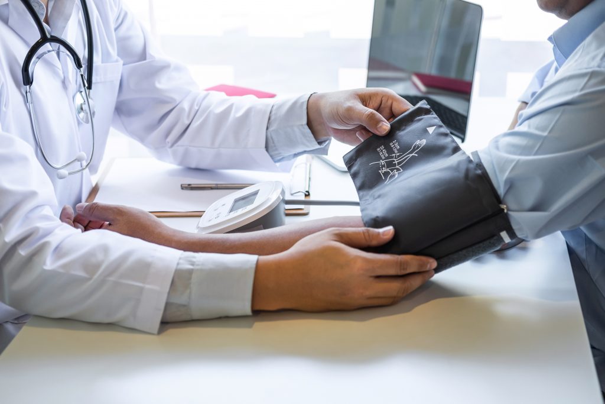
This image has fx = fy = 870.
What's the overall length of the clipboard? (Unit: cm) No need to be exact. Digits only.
32
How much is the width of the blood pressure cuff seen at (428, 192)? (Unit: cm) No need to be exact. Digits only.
15
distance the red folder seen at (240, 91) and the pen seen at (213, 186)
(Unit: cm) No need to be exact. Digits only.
37
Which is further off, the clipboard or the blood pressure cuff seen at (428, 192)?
clipboard
